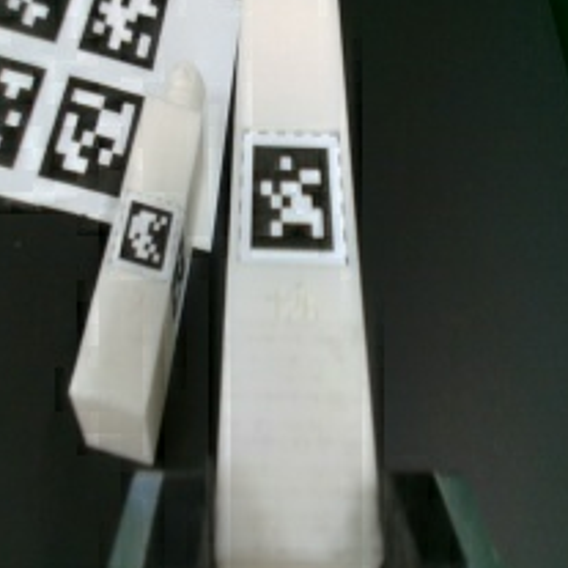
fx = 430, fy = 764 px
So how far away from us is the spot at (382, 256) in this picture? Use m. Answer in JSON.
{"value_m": 0.25}
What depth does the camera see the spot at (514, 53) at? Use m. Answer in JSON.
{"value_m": 0.33}
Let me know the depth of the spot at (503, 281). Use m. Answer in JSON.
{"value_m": 0.26}
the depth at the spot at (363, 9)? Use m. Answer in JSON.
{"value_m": 0.33}
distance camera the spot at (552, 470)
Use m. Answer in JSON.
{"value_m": 0.22}
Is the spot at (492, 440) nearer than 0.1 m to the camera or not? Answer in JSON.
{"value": false}
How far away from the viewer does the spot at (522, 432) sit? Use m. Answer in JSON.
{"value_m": 0.23}
